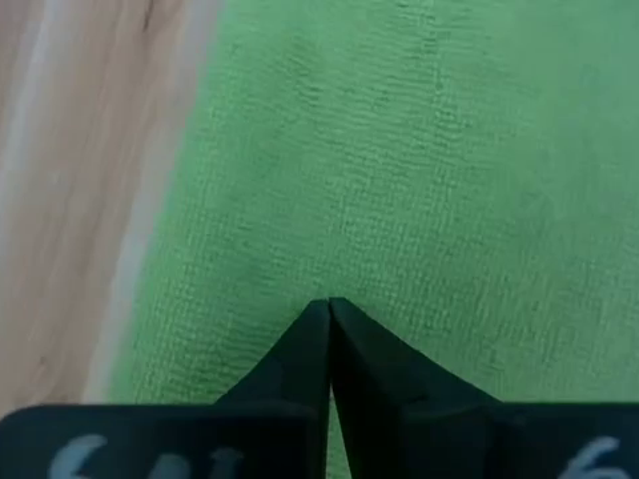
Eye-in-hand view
(1) how far away is point (47, 236) from the camera in this shot
(a) 1.8 in (b) 1.1 in (c) 4.6 in (d) 2.8 in
Solution: c
(2) What's the depth of point (637, 241) in this frame?
(a) 2.1 in (b) 17.1 in (c) 4.3 in (d) 8.5 in
Solution: c
(3) How far into the scene is point (466, 300), counting from the camera?
(a) 2.7 in (b) 4.3 in (c) 1.7 in
Solution: b
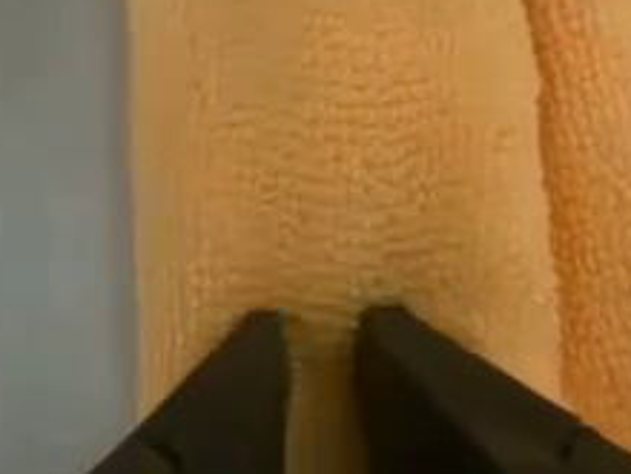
(4) how far away is point (359, 113) from the camera in this shot
(a) 4.5 in (b) 2.8 in
Solution: a
(5) What's the depth of point (506, 469) in this frame?
(a) 5.7 in (b) 2.8 in (c) 11.6 in
Solution: b
(6) How far into the scene is point (314, 239), counting from the camera?
(a) 1.1 in (b) 2.2 in (c) 0.6 in (d) 4.4 in
Solution: d
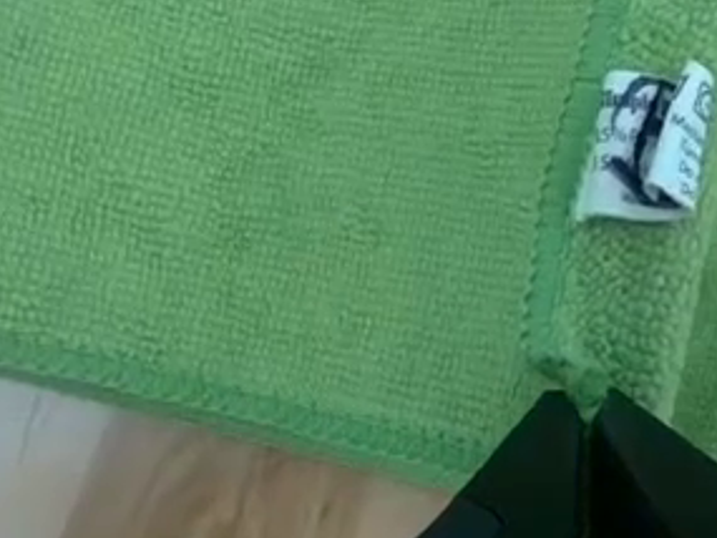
(7) how far away is point (325, 471) from the camera in this shot
(a) 10.1 in (b) 5.8 in
Solution: b
(8) What's the depth of point (295, 330) in this frame?
(a) 11.5 in (b) 16.5 in (c) 7.9 in (d) 5.5 in
Solution: d
(9) How far into the scene is point (371, 514), counting from the camera?
(a) 11.7 in (b) 5.8 in
Solution: b
